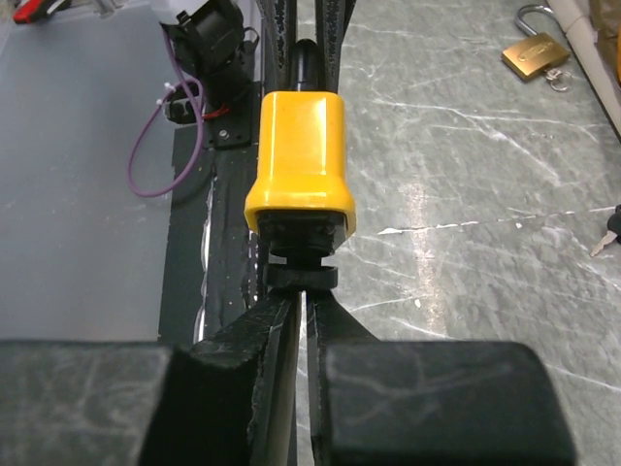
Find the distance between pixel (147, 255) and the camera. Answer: 47.4 cm
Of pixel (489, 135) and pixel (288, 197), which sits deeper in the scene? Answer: pixel (489, 135)
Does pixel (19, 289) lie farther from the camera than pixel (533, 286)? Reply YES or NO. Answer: YES
